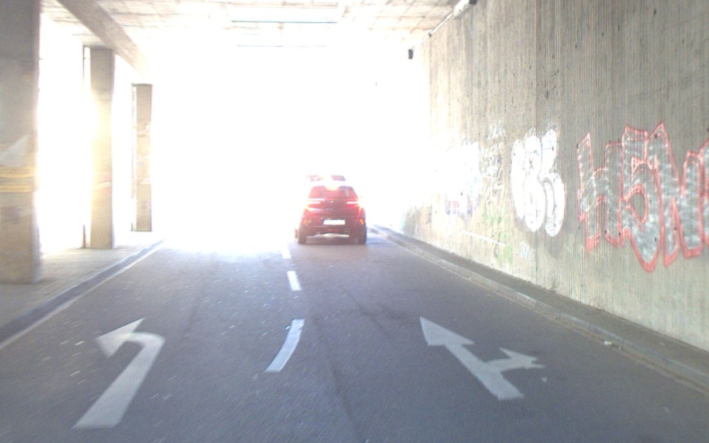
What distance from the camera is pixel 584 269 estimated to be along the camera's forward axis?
1172 centimetres

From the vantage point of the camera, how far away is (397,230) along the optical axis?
1141 inches

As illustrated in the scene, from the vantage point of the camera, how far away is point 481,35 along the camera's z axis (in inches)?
682

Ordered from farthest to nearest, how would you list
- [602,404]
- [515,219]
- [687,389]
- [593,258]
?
[515,219] > [593,258] > [687,389] > [602,404]

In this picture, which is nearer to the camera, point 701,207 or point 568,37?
point 701,207

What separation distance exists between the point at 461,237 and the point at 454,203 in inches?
39.3

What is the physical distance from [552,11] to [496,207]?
4141 millimetres

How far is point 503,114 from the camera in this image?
15.6 meters

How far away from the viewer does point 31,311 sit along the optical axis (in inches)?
445

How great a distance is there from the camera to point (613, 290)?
34.9ft

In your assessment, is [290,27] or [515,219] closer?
[515,219]

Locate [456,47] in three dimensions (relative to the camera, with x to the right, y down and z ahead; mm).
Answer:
(2136, -3486, 19609)

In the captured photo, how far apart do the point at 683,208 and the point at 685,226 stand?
19 cm

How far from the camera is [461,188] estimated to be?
1931 cm

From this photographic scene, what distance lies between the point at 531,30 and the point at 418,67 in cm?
1080

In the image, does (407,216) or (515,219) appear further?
(407,216)

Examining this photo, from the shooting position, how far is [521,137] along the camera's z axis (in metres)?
14.6

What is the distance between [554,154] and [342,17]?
851 centimetres

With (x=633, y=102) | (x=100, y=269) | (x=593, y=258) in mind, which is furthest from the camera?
(x=100, y=269)

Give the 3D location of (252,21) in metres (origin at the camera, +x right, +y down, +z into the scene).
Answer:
(-2.24, -4.18, 20.94)

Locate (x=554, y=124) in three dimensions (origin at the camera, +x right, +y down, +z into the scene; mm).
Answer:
(2770, -1273, 12892)

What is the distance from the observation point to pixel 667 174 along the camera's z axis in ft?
30.2

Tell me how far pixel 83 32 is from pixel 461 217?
26.1ft
